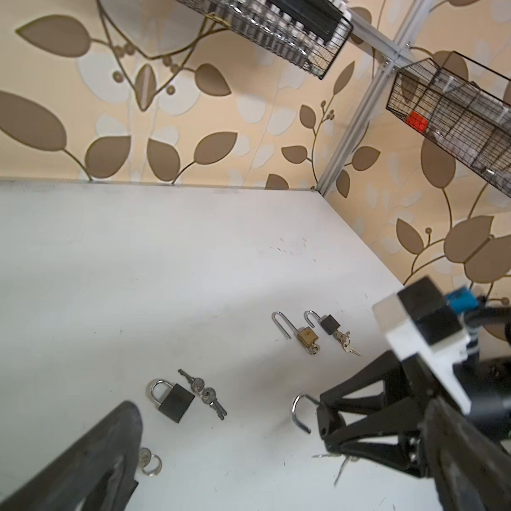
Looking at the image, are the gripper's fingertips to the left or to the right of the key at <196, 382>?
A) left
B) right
B
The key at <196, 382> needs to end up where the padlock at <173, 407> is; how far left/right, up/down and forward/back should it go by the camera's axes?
Left: 0.6 inches, then down: 0.4 inches, then back: 1.5 inches.
